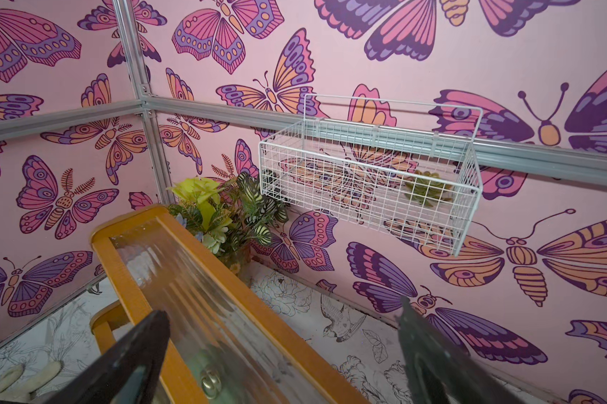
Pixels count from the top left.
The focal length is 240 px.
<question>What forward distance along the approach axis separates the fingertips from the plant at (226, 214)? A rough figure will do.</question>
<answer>It's 372 millimeters.</answer>
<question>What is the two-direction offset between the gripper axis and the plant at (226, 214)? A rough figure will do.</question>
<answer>It's 121 millimeters left and 191 millimeters down.</answer>
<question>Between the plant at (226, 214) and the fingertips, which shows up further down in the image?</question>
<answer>The fingertips are further down in the image.</answer>
